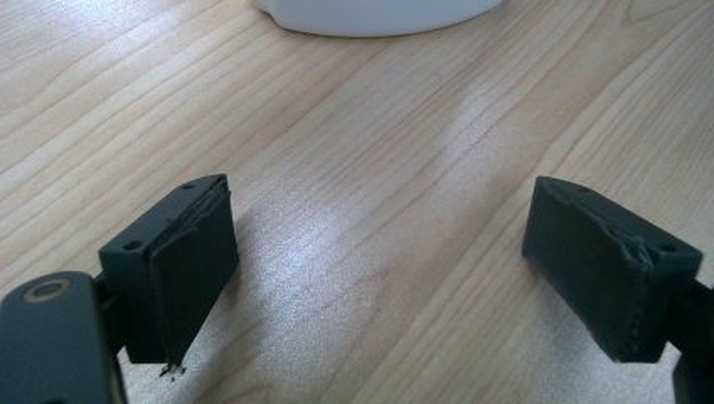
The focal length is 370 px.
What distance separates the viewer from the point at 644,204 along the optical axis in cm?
11.1

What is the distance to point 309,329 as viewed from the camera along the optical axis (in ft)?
0.307

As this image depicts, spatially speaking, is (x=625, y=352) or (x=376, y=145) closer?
(x=625, y=352)

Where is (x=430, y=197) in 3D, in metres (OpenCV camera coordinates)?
(0.022, -0.001, 0.110)

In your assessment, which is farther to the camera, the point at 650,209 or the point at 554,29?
the point at 554,29

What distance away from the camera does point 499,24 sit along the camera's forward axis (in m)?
0.141

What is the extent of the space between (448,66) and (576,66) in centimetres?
4.8

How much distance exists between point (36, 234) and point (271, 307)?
0.071 metres

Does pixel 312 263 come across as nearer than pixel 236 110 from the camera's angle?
Yes

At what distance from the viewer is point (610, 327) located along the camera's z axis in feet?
0.225

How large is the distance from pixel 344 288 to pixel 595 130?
0.099 m

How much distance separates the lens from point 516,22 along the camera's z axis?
0.142 metres

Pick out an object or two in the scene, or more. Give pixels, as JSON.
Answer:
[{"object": "bottle", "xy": [374, 12]}]

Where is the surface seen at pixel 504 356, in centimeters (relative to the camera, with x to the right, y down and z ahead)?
(3.7, 3.9, 9.2)

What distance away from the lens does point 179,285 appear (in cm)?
6.9

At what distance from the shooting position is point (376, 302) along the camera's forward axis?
0.097 m

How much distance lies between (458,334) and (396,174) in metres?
0.049

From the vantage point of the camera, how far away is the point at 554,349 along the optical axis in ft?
0.306
